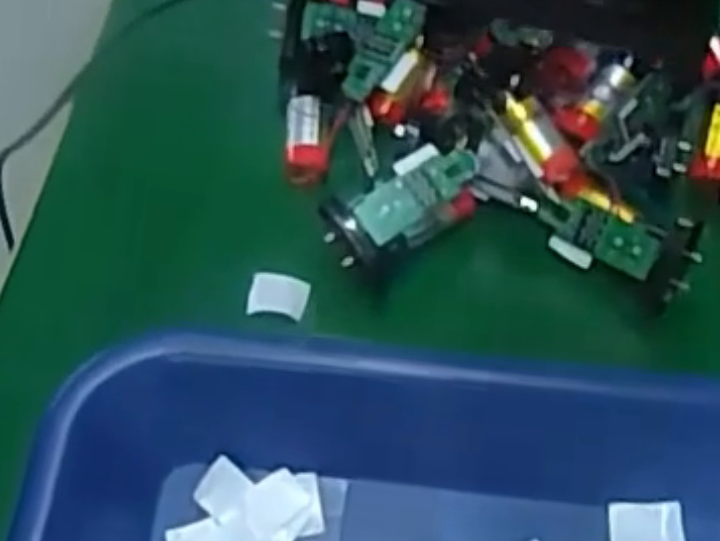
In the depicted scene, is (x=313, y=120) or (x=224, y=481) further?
(x=313, y=120)

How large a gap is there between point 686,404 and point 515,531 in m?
0.061

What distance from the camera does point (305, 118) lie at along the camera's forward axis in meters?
0.395

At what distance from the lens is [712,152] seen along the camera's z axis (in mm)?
390

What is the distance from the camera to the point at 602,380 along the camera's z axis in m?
0.324

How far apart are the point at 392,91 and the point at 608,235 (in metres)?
0.089

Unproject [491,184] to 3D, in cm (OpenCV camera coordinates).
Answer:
(4.4, -2.9, 38.9)

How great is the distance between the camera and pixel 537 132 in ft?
1.213

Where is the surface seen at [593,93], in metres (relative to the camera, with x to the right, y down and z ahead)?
(0.078, -0.059, 0.381)

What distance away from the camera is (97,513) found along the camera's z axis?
0.328 meters

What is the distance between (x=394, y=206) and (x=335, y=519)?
101 millimetres

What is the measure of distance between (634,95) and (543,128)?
0.104ft

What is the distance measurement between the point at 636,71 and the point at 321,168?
0.110m

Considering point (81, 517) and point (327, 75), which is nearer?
point (81, 517)

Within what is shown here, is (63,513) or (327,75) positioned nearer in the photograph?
(63,513)

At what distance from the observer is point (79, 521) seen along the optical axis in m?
0.327

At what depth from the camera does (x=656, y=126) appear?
1.294 ft

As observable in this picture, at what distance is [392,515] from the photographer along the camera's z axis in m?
0.336

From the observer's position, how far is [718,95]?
401 mm

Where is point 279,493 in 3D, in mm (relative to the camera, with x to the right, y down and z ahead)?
(-24, 66, 338)

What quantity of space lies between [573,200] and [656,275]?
0.118 ft
